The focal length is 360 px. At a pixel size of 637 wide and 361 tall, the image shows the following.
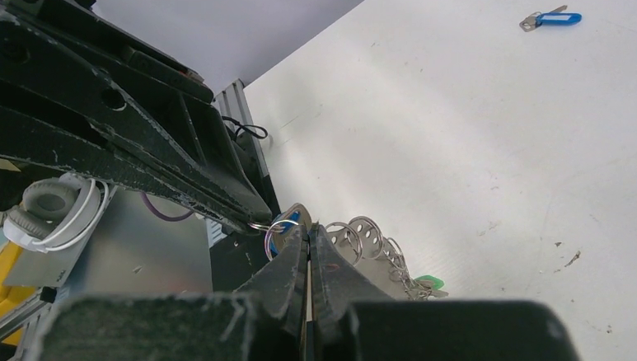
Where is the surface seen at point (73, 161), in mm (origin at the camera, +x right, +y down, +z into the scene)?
(-100, -8, 142)

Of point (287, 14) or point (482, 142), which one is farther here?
point (287, 14)

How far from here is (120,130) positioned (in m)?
0.14

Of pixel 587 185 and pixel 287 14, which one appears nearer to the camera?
pixel 587 185

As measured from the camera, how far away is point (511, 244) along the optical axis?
31.7cm

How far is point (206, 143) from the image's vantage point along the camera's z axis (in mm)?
189

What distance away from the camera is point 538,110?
381 mm

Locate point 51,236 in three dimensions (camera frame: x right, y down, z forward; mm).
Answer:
(-516, 109, 671)

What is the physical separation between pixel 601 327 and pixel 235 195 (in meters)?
0.28

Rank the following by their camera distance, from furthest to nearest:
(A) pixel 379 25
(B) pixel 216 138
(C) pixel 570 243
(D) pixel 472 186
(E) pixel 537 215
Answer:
(A) pixel 379 25 > (D) pixel 472 186 > (E) pixel 537 215 > (C) pixel 570 243 > (B) pixel 216 138

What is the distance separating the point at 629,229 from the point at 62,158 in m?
0.38

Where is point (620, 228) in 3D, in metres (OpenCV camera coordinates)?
(0.239, 0.038, 0.281)

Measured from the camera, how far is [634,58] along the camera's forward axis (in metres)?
0.36

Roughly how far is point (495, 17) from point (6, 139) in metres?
0.56

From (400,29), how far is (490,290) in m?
0.45

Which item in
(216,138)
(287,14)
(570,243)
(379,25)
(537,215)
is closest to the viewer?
(216,138)

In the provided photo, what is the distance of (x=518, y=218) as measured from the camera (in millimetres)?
327

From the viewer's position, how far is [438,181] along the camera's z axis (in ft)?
1.29

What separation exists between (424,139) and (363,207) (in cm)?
11.2

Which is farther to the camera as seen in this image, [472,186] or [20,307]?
[20,307]

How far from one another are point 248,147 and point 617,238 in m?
0.50

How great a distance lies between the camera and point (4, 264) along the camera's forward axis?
199.6cm

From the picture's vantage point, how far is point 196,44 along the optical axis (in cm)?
73.1
